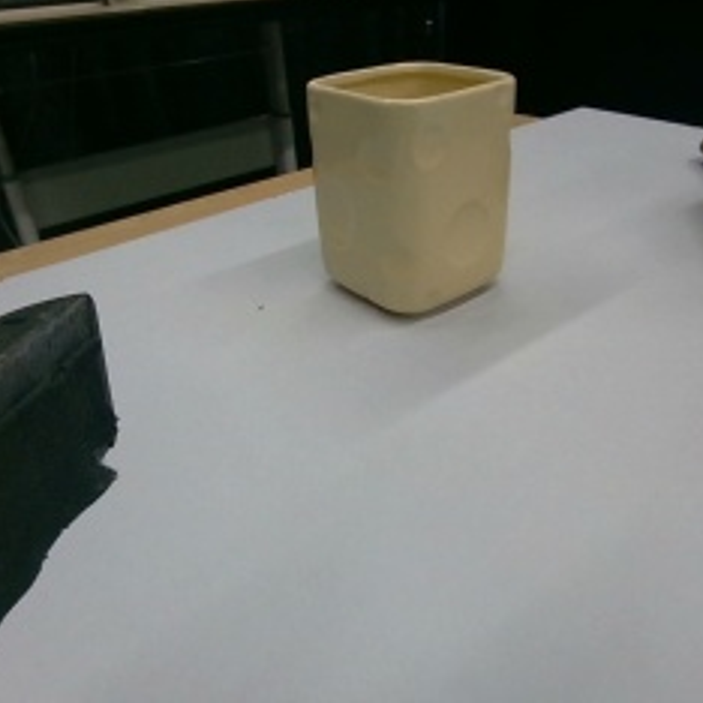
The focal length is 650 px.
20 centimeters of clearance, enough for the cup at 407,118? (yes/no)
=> yes
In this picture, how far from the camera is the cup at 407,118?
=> about 27.9 centimeters
